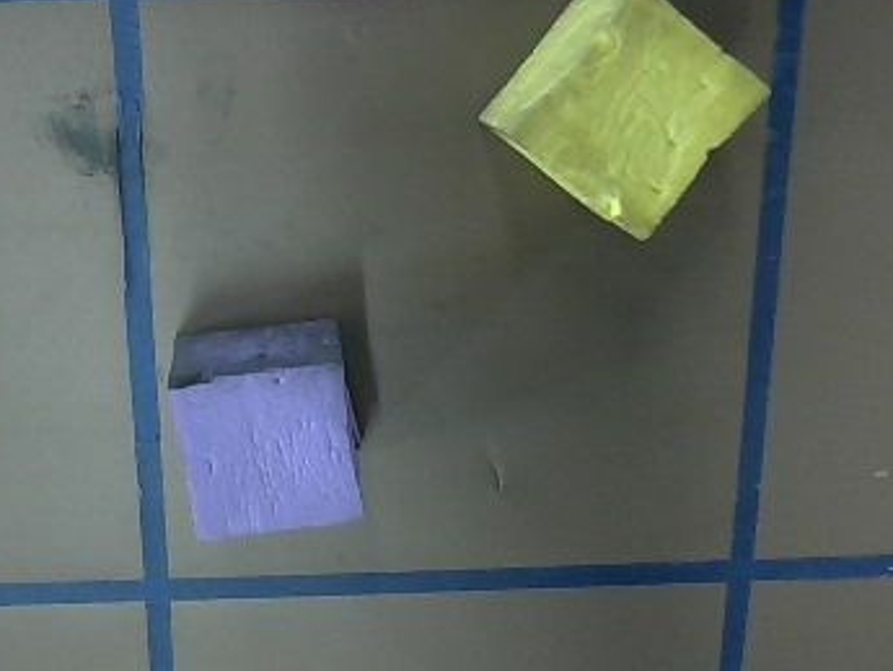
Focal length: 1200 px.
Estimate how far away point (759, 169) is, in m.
0.447
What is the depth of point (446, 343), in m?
0.461
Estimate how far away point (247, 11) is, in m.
0.425
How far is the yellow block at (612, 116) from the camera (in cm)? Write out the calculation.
Actual span ≈ 6.5 cm
Edge pixels: (556, 184), (692, 21)
Span in the image = sqrt((692 - 556)^2 + (184 - 21)^2) = 212 px
Distance from the camera = focal length * actual span / span in the image = 1200 * 6.5 / 212 = 36.8 cm
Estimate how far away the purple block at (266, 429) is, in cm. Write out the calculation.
Actual span ≈ 7.5 cm
Edge pixels: (253, 328), (279, 531)
Span in the image = sqrt((279 - 253)^2 + (531 - 328)^2) = 205 px
Distance from the camera = focal length * actual span / span in the image = 1200 * 7.5 / 205 = 43.9 cm
